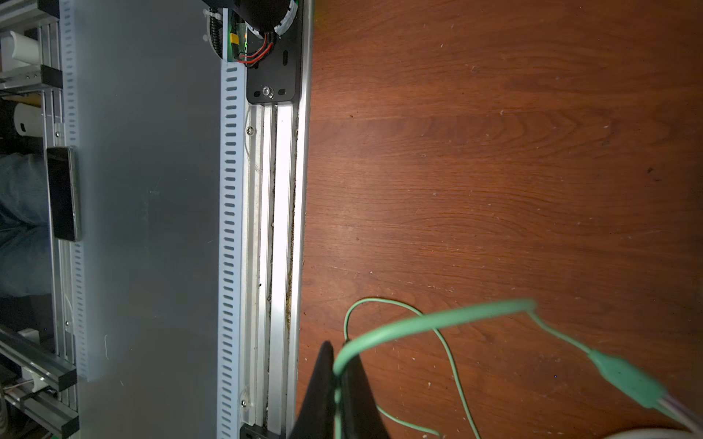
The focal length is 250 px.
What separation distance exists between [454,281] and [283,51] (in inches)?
11.85

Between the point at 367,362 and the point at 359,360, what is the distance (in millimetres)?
237

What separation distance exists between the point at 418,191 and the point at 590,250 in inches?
5.74

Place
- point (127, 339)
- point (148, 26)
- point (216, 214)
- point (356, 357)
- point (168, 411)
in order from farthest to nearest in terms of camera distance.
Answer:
point (127, 339) → point (168, 411) → point (148, 26) → point (216, 214) → point (356, 357)

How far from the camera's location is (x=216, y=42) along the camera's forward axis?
1.079 feet

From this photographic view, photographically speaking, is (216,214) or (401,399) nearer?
(401,399)

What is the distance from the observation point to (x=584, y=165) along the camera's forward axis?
0.669ft

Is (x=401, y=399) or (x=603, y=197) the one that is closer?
(x=603, y=197)

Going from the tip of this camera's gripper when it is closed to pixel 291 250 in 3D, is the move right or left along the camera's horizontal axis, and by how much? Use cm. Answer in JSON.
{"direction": "left", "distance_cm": 5.8}

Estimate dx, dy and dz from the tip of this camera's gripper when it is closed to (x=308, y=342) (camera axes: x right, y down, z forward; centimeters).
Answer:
(-3.5, 10.2, 21.8)

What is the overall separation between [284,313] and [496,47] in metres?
0.352

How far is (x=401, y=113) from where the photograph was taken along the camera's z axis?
0.254 meters

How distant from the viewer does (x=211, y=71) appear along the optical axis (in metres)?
0.334

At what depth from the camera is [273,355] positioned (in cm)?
33.2

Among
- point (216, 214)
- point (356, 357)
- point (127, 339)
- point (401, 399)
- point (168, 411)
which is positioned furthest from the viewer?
point (127, 339)

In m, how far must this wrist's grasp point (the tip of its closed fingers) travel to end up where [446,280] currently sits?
0.191

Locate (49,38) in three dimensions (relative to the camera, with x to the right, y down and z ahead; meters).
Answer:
(-0.547, -0.315, 0.468)

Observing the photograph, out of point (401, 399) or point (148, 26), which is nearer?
point (401, 399)

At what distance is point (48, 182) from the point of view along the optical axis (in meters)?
0.485

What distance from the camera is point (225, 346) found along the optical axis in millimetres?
357

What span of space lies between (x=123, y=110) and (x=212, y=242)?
0.265 meters

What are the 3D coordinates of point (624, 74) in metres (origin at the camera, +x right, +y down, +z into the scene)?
(0.224, -0.101, 0.192)

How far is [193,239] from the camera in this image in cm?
36.7

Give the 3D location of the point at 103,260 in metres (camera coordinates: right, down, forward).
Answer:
(-0.429, 0.081, 0.453)

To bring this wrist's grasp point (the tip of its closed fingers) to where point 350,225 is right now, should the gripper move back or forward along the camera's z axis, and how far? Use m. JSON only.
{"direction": "forward", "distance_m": 0.188}

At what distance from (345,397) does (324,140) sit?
25.4 cm

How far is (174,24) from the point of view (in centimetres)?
35.3
